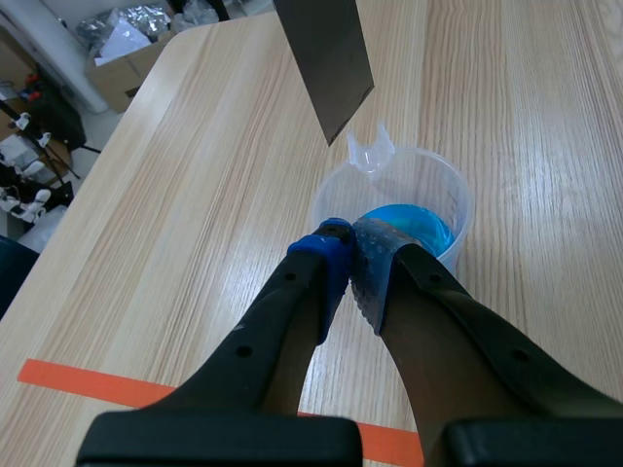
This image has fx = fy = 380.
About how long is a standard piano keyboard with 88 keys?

About 1.2 metres

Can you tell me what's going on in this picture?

A gripper with dark jaws and blue-covered tips reaches over a wooden table towards a clear plastic cup with something bright blue in it.

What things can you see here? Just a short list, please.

Gripper, clear plastic cup, wooden table, orange tape, cardboard box

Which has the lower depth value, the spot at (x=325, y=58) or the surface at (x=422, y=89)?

spot at (x=325, y=58)

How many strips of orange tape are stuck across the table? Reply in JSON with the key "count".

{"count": 1}

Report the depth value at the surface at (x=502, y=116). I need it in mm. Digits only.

345

